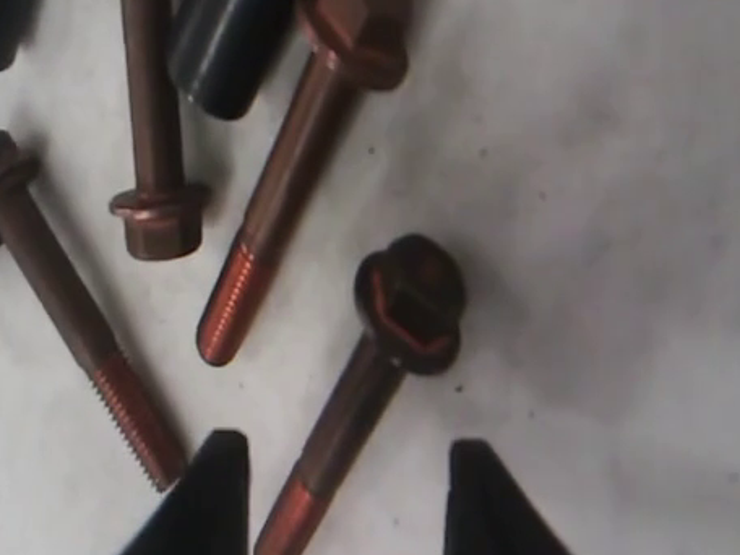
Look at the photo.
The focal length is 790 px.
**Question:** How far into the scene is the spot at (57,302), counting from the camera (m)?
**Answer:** 0.163

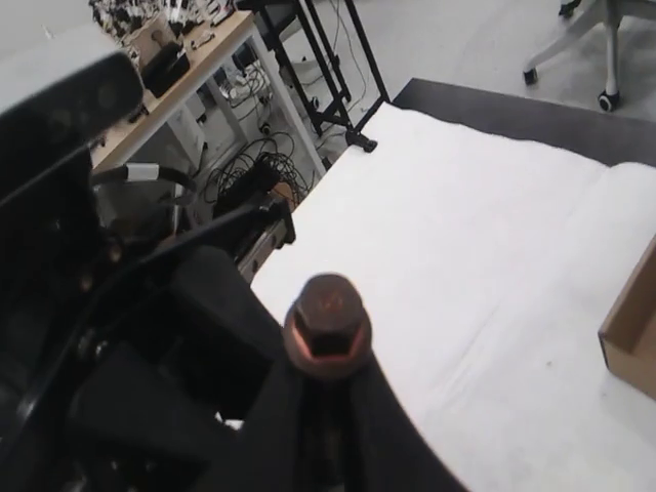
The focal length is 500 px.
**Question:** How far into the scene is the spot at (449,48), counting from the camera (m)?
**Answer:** 2.331

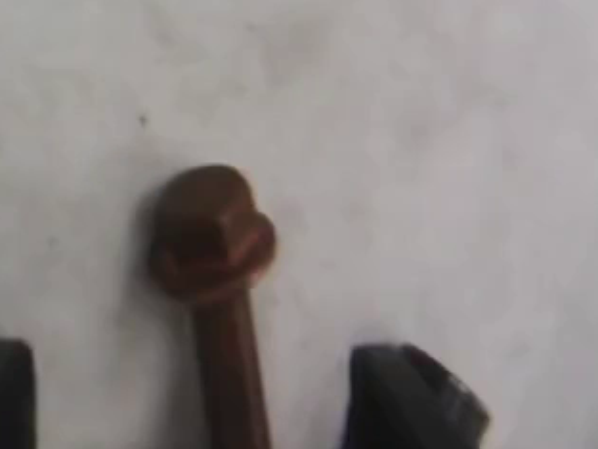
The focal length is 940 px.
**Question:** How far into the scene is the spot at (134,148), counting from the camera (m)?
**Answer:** 0.126

